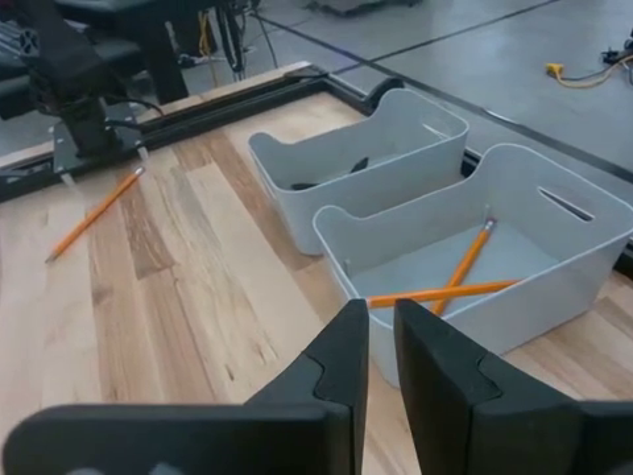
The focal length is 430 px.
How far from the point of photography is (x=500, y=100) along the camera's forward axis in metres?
2.521

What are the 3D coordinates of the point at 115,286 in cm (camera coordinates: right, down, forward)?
(-19.8, 4.9, 43.1)

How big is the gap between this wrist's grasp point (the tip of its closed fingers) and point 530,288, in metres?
0.181

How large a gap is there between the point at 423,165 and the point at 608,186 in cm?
180.4

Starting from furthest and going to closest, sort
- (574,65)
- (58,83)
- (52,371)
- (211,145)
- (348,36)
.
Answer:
(348,36), (574,65), (211,145), (58,83), (52,371)

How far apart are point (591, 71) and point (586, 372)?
305.2 centimetres

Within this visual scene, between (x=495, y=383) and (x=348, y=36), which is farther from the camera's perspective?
(x=348, y=36)

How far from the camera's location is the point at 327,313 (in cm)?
35.9

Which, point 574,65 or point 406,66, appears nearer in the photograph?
point 574,65

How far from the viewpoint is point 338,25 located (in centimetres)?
430.2

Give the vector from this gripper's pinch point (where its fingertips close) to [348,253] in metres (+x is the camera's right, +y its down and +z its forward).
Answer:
(0.011, -0.005, 0.251)

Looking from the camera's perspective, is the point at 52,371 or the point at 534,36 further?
the point at 534,36

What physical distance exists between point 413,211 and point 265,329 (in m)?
0.159

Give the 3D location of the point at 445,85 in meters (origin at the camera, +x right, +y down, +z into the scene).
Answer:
(0.860, -1.016, 2.812)

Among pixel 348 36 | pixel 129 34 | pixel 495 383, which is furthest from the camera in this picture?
pixel 348 36

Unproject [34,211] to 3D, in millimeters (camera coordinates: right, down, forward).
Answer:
(-366, -33, 573)

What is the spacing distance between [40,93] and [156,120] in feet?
0.551

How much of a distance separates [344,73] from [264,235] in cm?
306.0

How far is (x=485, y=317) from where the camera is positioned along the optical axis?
24.9 centimetres

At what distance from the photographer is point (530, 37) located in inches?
126.96

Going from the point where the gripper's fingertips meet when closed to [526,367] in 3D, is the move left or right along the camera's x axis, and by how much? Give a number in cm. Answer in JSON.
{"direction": "right", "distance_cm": 13.1}

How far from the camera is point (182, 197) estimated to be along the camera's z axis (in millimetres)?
539

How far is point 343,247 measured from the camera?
35.3cm

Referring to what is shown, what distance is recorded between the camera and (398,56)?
335.6cm

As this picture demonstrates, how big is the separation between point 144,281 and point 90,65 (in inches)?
12.87

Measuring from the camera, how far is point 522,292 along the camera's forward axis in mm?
249

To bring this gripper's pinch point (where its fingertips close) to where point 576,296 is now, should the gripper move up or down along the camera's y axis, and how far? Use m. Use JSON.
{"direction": "down", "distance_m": 0.022}
